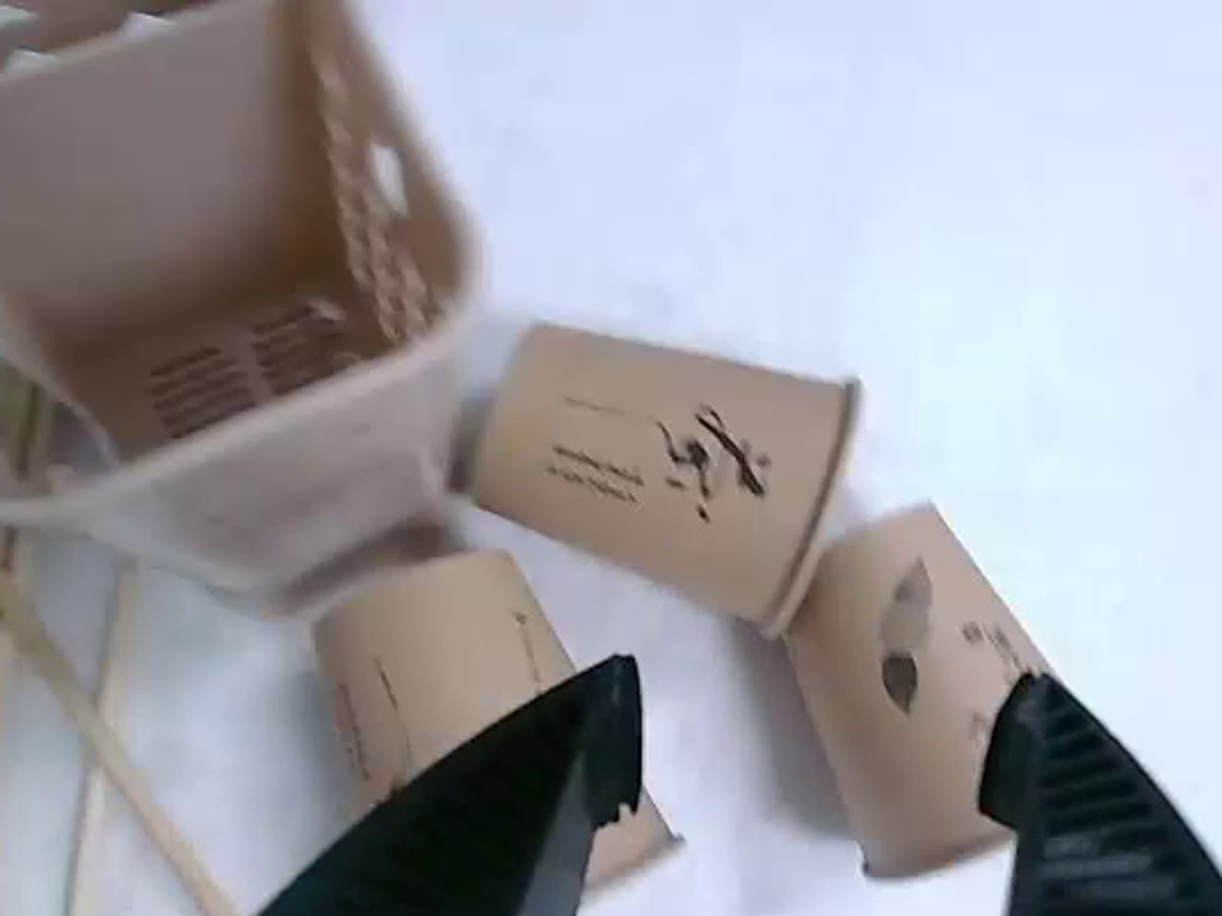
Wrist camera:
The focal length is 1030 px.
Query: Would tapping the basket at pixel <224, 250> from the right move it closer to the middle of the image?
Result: no
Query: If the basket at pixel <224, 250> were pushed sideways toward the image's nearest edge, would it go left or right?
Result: left
